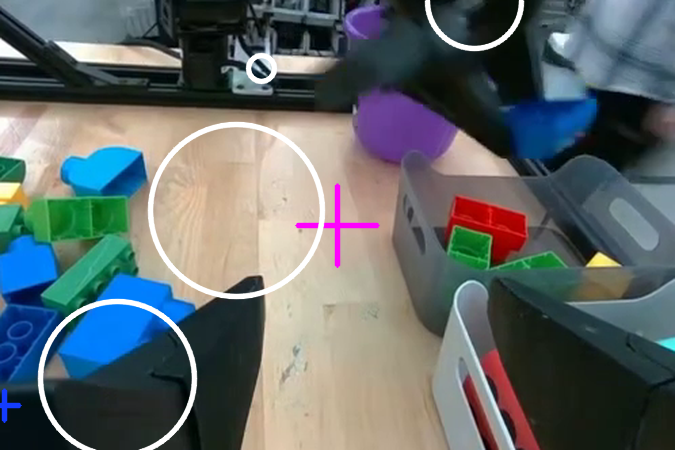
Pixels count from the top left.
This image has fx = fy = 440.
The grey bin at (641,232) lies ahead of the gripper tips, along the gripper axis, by 228mm.
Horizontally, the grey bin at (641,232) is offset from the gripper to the right.
